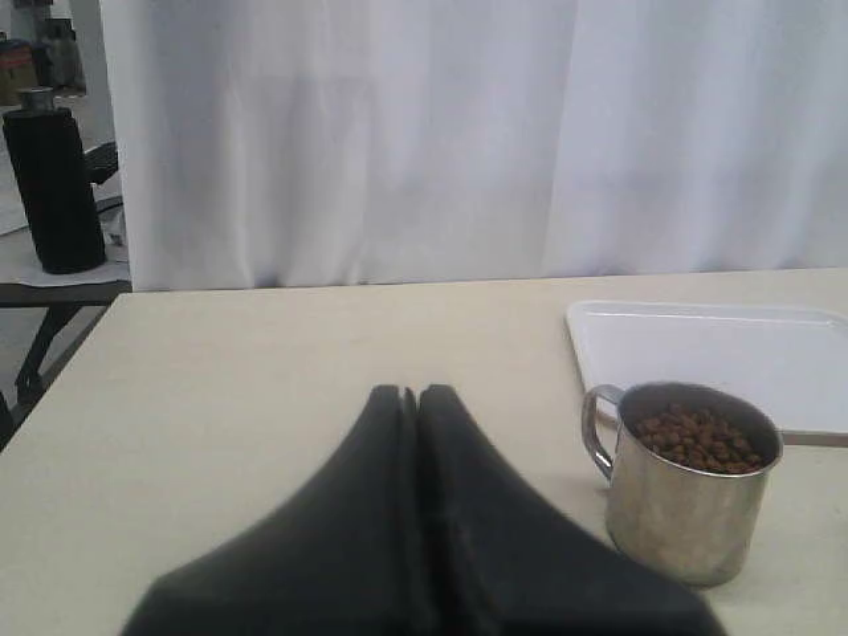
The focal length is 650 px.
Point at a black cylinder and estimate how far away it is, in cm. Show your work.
Position in the image: (53, 186)
Edges: (30, 90), (77, 272)
Apparent size = sqrt((77 - 30)^2 + (272 - 90)^2) = 188 px
Physical size ≈ 20.0 cm
Depth = focal length * physical size / apparent size = 650 * 20.0 / 188 = 69.1 cm
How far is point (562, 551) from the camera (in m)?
0.066
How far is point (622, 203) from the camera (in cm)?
69.6
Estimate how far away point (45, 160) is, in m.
0.697
